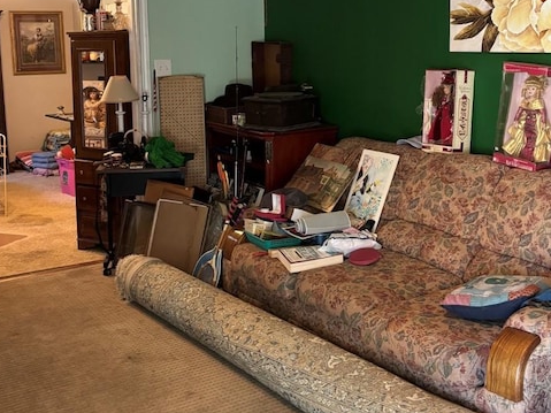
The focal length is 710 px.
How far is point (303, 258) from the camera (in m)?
3.564
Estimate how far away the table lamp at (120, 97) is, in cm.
485.9
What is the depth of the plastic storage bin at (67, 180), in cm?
748.8
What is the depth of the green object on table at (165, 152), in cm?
478.5
